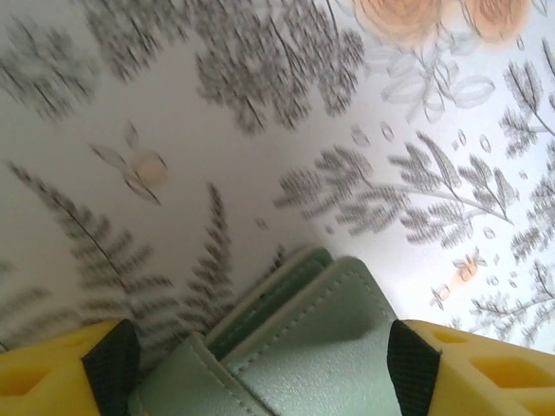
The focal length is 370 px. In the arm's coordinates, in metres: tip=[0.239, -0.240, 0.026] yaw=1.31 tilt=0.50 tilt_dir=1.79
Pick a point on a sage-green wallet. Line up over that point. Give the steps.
Sage-green wallet: pixel (294, 361)
Where the gripper would land: (261, 338)
Error right in the picture: about 0.007 m
Error up in the picture: about -0.006 m
Picture right, in the arm's axes = (cos(yaw), sin(yaw)) = (cos(1.31), sin(1.31)) = (0.258, 0.966)
Picture up, in the arm's axes = (-sin(yaw), cos(yaw)) = (-0.966, 0.258)
Move = error right * picture right + error up * picture up = 0.007 * (0.258, 0.966) + (-0.006) * (-0.966, 0.258) = (0.008, 0.005) m
Goal = tip + move = (0.239, -0.240) + (0.008, 0.005) = (0.247, -0.235) m
Distance to move = sqrt(0.008^2 + 0.005^2) = 0.009 m
Lined up already (within 0.02 m)? 0.009 < 0.02, so yes
